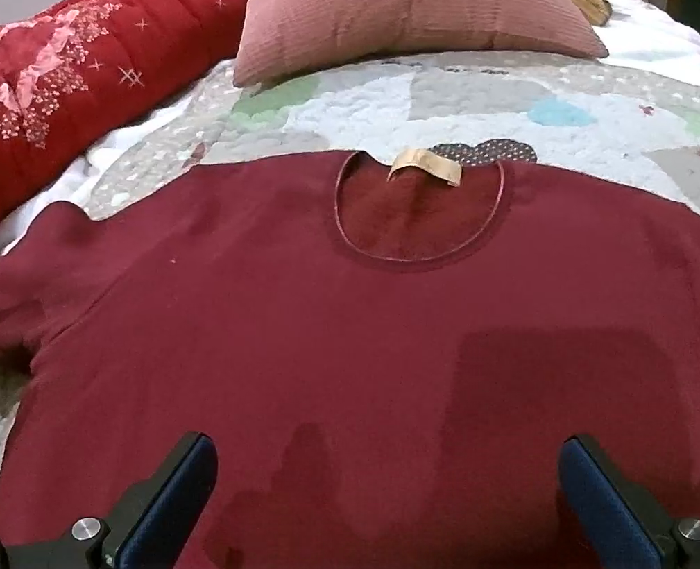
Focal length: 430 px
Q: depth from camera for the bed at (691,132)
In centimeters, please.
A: ~27 centimeters
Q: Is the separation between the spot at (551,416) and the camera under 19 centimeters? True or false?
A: true
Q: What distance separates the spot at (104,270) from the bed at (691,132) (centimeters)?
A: ~46 centimeters
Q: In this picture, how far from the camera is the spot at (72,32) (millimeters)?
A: ~376 millimeters
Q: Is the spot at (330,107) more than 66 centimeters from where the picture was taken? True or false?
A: false
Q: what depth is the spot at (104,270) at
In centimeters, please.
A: ~23 centimeters
